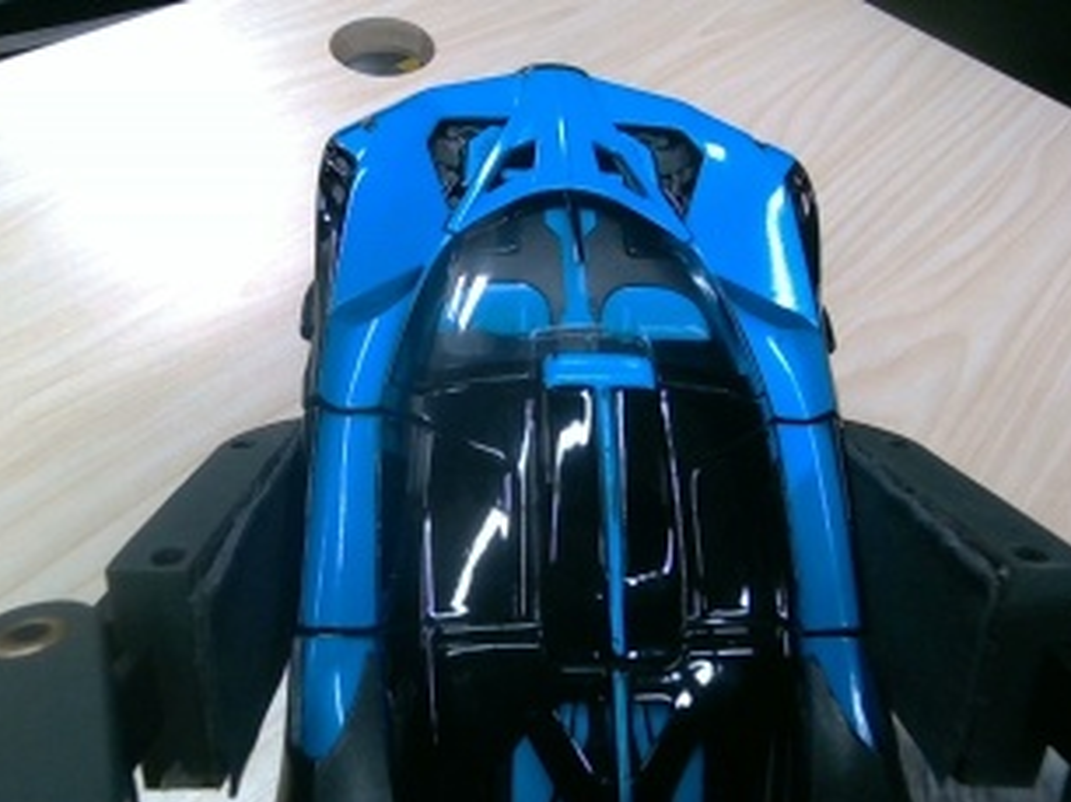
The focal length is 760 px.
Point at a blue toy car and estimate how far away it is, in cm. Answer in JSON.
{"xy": [582, 674], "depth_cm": 7.5}
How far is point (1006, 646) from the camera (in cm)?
6.3
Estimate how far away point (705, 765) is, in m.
0.074
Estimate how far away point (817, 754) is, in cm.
7.4
